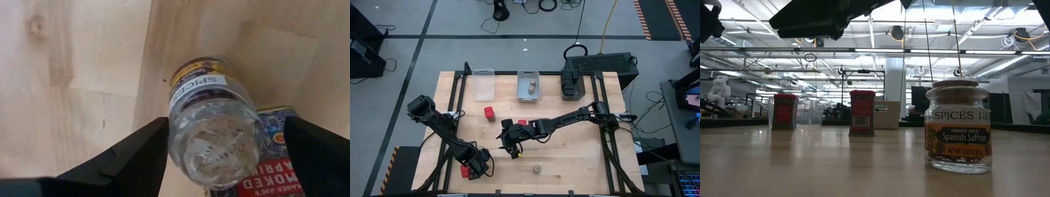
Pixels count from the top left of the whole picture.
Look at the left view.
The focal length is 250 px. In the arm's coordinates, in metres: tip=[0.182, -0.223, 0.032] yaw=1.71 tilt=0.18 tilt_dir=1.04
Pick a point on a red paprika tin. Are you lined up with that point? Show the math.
Red paprika tin: at (260, 186)
Spot straight below the gripper: (223, 128)
Offset right in the picture ≈ 0.015 m
Offset up in the picture ≈ -0.023 m
Picture right, in the arm's axes = (cos(yaw), sin(yaw)) = (cos(1.71), sin(1.71)) = (-0.139, 0.990)
Picture up, in the arm's axes = (-sin(yaw), cos(yaw)) = (-0.990, -0.139)
Move = offset right · picture right + offset up · picture up = 0.015 · (-0.139, 0.990) + (-0.023) · (-0.990, -0.139) = (0.021, 0.018) m
Goal = tip + move = (0.182, -0.223) + (0.021, 0.018) = (0.203, -0.205) m
Length of the move = √(0.021² + 0.018²) = 0.028 m
Lined up (within 0.02 m)? 0.028 ≥ 0.02, so no
